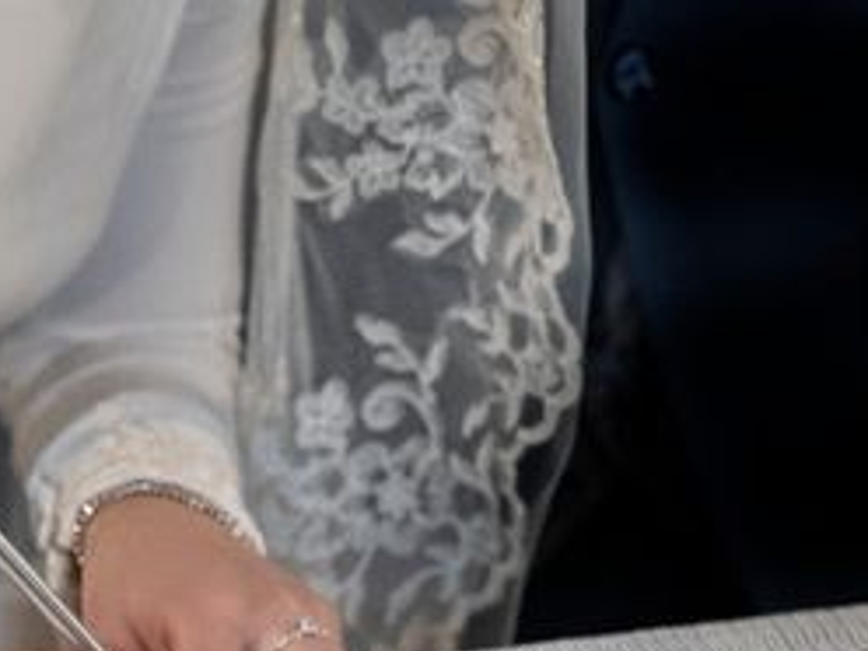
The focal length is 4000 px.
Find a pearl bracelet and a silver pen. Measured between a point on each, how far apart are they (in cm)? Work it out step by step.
Pearl bracelet: pixel (152, 491), depth ≈ 131.8 cm
Silver pen: pixel (40, 589), depth ≈ 120.3 cm
Gap across the image ≈ 5.5 cm
Depth gap = 131.8 - 120.3 = 11.5 cm
Straight-line distance = √(gap across the image² + depth gap²) = √(5.5² + 11.5²) = 12.7 cm
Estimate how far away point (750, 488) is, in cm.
167.1
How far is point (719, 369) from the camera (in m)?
1.651
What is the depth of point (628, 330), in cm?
169.0
